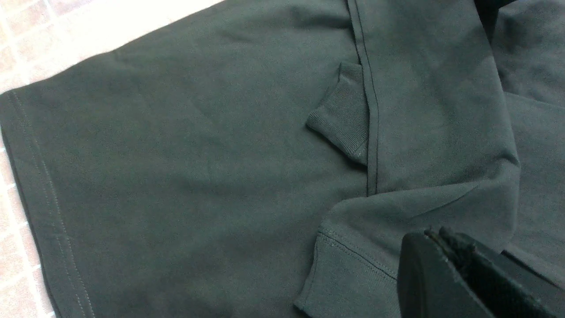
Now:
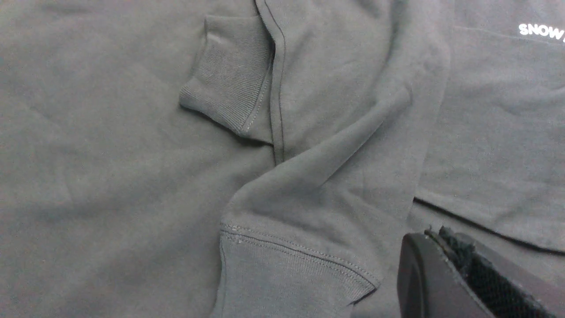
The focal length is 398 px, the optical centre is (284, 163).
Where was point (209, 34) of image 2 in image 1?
[341, 75]
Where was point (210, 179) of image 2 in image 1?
[318, 189]
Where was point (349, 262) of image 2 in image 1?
hidden
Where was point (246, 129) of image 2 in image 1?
[358, 154]
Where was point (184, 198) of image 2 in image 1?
[295, 199]
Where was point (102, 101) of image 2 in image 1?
[247, 110]
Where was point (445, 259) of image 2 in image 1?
on the gripper
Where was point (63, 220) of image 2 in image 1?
[200, 193]
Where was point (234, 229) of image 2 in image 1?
[330, 233]
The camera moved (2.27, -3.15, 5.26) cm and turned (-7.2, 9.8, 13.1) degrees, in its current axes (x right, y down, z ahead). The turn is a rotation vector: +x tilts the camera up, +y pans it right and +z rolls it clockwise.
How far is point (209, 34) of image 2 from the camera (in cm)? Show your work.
Same point in image 1: (341, 75)
Lens distortion: small
Corrected for the turn = (341, 75) rotated by (7.2, -9.8, -13.1) degrees = (246, 18)
Disparity in x = 246 - 209 = 37 px
Pixels from centre = 246 - 284 = -38 px
Depth = (focal length × move right - pixels from centre × move ahead) / disparity = (398 × 2.27 - (-38) × 5.26) / 37 = (903.46 - (-199.88)) / 37 = 1103.34 / 37 = 29.8 cm
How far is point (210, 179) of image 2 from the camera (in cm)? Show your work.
Same point in image 1: (318, 189)
Lens distortion: small
Corrected for the turn = (318, 189) rotated by (7.2, -9.8, -13.1) degrees = (250, 139)
Disparity in x = 250 - 210 = 40 px
Pixels from centre = 250 - 284 = -34 px
Depth = (focal length × move right - pixels from centre × move ahead) / disparity = (398 × 2.27 - (-34) × 5.26) / 40 = (903.46 - (-178.84)) / 40 = 1082.3 / 40 = 27.1 cm
